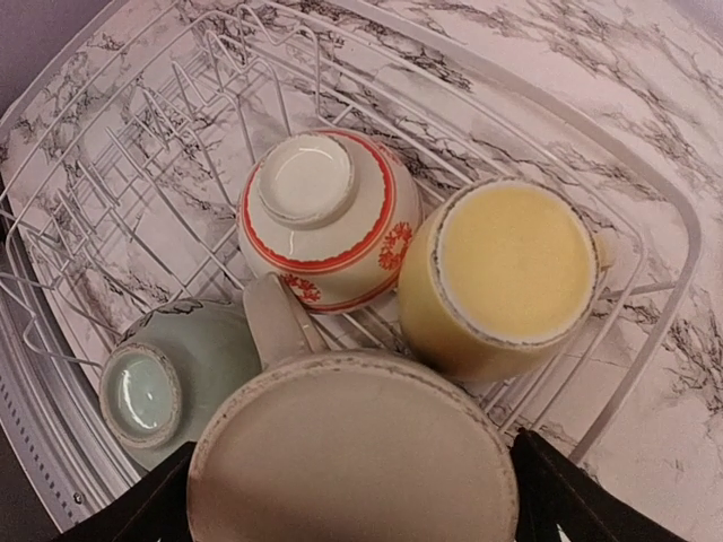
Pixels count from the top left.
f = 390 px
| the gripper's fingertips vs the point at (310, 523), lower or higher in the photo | higher |
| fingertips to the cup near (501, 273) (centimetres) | 6.7 |
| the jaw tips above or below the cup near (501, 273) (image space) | below |
